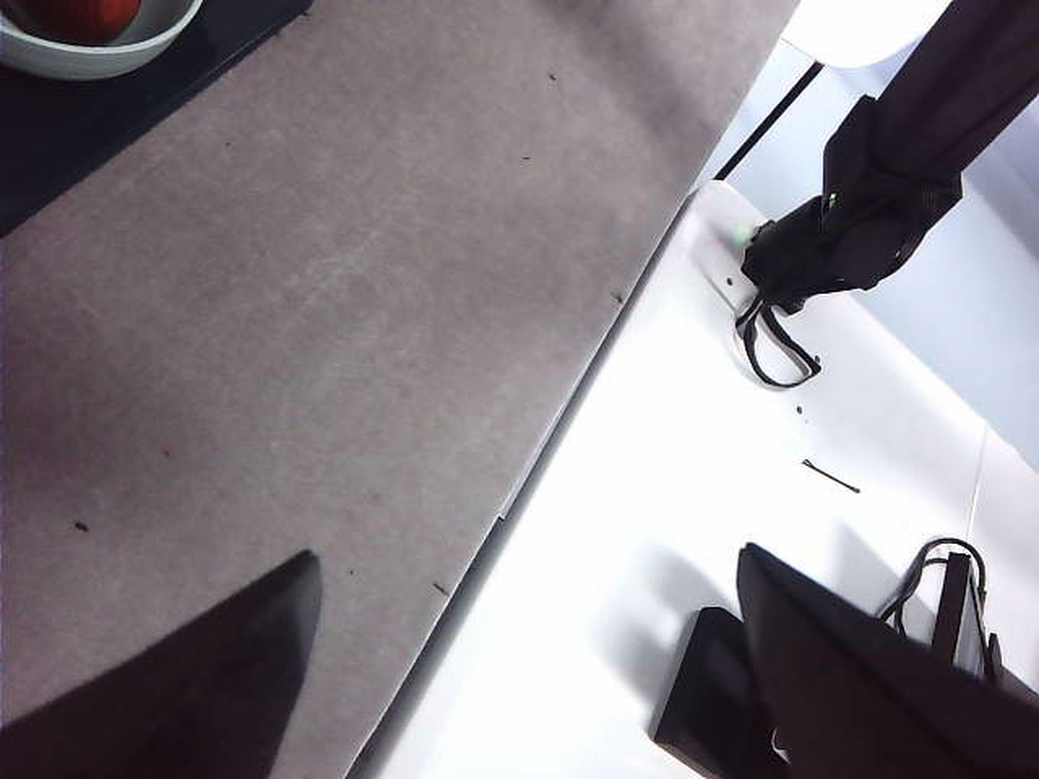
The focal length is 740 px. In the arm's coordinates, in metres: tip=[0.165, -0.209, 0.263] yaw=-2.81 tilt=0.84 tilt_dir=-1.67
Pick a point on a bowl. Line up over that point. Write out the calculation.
Bowl: pixel (34, 55)
Where the gripper would land: (300, 647)
Gap right in the picture ≈ -0.140 m
Gap up in the picture ≈ 0.219 m
Picture right, in the arm's axes = (cos(yaw), sin(yaw)) = (cos(-2.81), sin(-2.81)) = (-0.946, -0.326)
Picture up, in the arm's axes = (-sin(yaw), cos(yaw)) = (0.326, -0.946)
Move = gap right * picture right + gap up * picture up = -0.140 * (-0.946, -0.326) + 0.219 * (0.326, -0.946) = (0.204, -0.162) m
Target = tip + move = (0.165, -0.209) + (0.204, -0.162) = (0.369, -0.371) m
Length of the move = sqrt(0.204^2 + (-0.162)^2) = 0.260 m
Already lined up (within 0.02 m)? 0.260 >= 0.02, so no
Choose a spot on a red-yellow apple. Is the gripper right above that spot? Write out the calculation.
Red-yellow apple: pixel (88, 23)
Where the gripper would land: (300, 647)
Gap right in the picture ≈ -0.128 m
Gap up in the picture ≈ 0.247 m
Picture right, in the arm's axes = (cos(yaw), sin(yaw)) = (cos(-2.81), sin(-2.81)) = (-0.946, -0.326)
Picture up, in the arm's axes = (-sin(yaw), cos(yaw)) = (0.326, -0.946)
Move = gap right * picture right + gap up * picture up = -0.128 * (-0.946, -0.326) + 0.247 * (0.326, -0.946) = (0.202, -0.192) m
Target = tip + move = (0.165, -0.209) + (0.202, -0.192) = (0.367, -0.401) m
Length of the move = sqrt(0.202^2 + (-0.192)^2) = 0.279 m
Lined up (within 0.02 m)? 0.279 >= 0.02, so no
